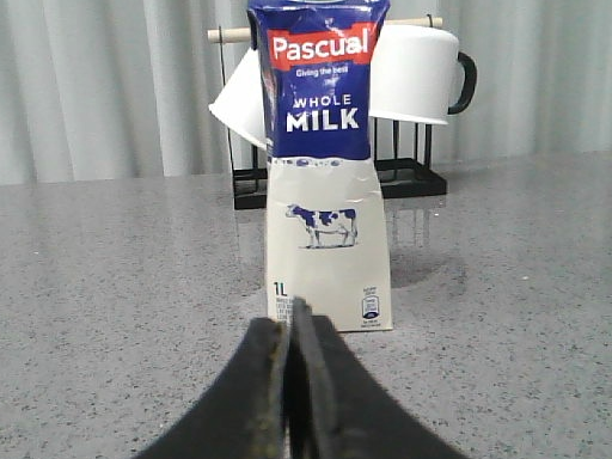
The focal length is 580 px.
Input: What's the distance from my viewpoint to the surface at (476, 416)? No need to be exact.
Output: 27 centimeters.
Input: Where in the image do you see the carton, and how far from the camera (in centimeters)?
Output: (323, 157), 30 centimeters
